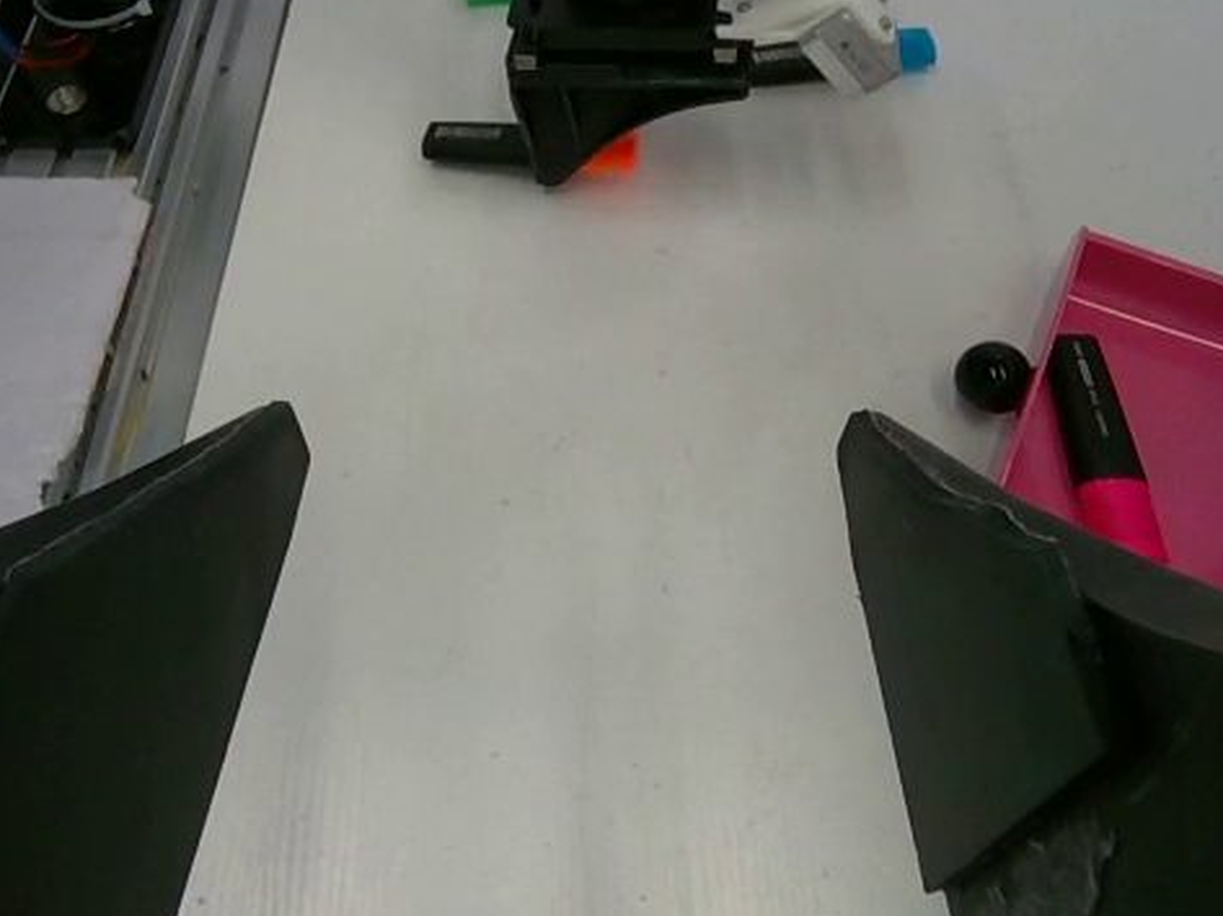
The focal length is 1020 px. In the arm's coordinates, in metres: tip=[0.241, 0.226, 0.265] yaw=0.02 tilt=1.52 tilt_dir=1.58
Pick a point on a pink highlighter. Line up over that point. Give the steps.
Pink highlighter: pixel (1105, 461)
Where the gripper would land: (548, 789)
Offset right in the picture ≈ 0.214 m
Offset up in the picture ≈ 0.116 m
Picture right, in the arm's axes = (cos(yaw), sin(yaw)) = (cos(0.02), sin(0.02)) = (1.000, 0.020)
Picture up, in the arm's axes = (-sin(yaw), cos(yaw)) = (-0.020, 1.000)
Move = offset right × picture right + offset up × picture up = 0.214 × (1.000, 0.020) + 0.116 × (-0.020, 1.000) = (0.212, 0.120) m
New position = tip + move = (0.241, 0.226) + (0.212, 0.120) = (0.453, 0.346) m
Distance to move = √(0.212² + 0.120²) = 0.244 m
Lined up before the move (within 0.02 m)? 0.244 ≥ 0.02, so no
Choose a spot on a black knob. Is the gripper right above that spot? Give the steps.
Black knob: pixel (994, 373)
Where the gripper would land: (548, 789)
Offset right in the picture ≈ 0.174 m
Offset up in the picture ≈ 0.151 m
Picture right, in the arm's axes = (cos(yaw), sin(yaw)) = (cos(0.02), sin(0.02)) = (1.000, 0.020)
Picture up, in the arm's axes = (-sin(yaw), cos(yaw)) = (-0.020, 1.000)
Move = offset right × picture right + offset up × picture up = 0.174 × (1.000, 0.020) + 0.151 × (-0.020, 1.000) = (0.171, 0.154) m
New position = tip + move = (0.241, 0.226) + (0.171, 0.154) = (0.412, 0.380) m
Distance to move = √(0.171² + 0.154²) = 0.230 m
Lined up (within 0.02 m)? 0.230 ≥ 0.02, so no
